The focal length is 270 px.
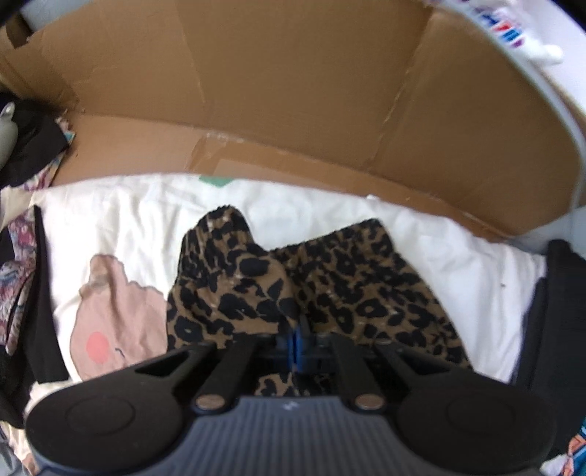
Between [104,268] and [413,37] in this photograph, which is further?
[104,268]

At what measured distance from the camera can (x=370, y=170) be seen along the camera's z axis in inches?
12.67

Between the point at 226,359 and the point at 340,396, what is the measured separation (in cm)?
3.8

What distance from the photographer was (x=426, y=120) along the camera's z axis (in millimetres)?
213

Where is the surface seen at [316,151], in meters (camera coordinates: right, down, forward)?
(0.031, -0.132, 0.333)

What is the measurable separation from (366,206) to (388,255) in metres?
0.069

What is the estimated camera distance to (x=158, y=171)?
0.342 metres

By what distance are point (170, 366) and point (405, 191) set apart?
0.320 meters

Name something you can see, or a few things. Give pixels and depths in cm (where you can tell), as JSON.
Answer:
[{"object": "leopard-print garment", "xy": [330, 293]}, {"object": "flattened cardboard box", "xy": [293, 110]}, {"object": "white bedding", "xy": [128, 220], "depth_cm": 28.4}]

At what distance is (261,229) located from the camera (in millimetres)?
277

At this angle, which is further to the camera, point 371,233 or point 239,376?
point 371,233

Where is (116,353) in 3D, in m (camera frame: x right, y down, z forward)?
(-0.207, 0.117, 0.250)

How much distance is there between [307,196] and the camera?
0.292 m

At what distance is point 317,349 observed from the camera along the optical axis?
0.316 feet

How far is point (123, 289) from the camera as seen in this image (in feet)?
0.851

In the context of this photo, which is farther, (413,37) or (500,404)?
(413,37)

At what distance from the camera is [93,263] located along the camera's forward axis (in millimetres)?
264

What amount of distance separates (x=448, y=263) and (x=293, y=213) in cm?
17.9
